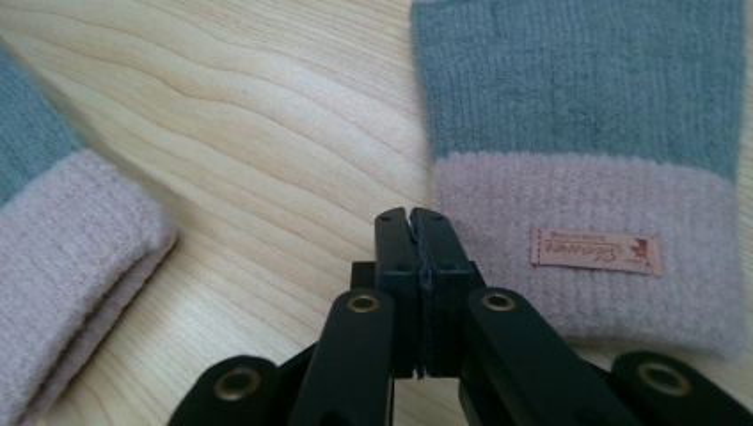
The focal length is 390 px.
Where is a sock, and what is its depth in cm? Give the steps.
Position in the image: (585, 89)
Opposite edges: (435, 179), (735, 177)
Size in the image = sqrt((735 - 435)^2 + (179 - 177)^2) = 300 px
Real size ≈ 9.1 cm
Depth = focal length * real size / size in the image = 390 * 9.1 / 300 = 11.8 cm
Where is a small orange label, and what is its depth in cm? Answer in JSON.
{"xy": [597, 251], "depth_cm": 11.2}
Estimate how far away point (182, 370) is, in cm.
12.2
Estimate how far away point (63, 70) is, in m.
0.161
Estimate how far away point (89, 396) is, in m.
0.123
